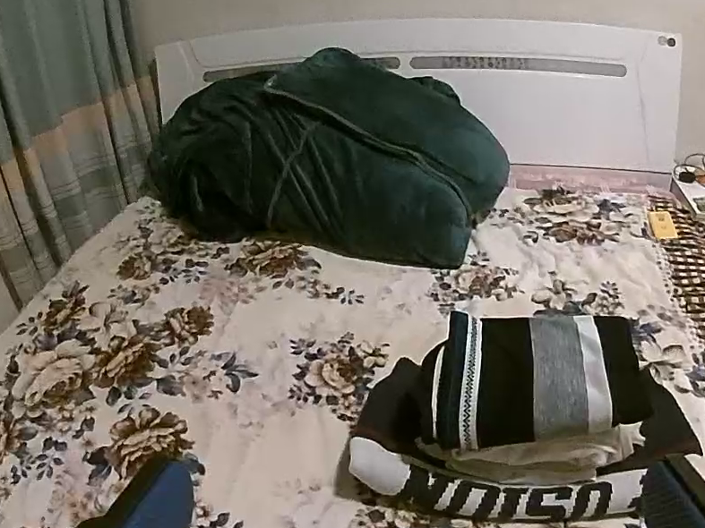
What's the physical length of the garment at pixel x=507, y=378 in centimeters? Answer in JSON.
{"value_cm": 31.8}
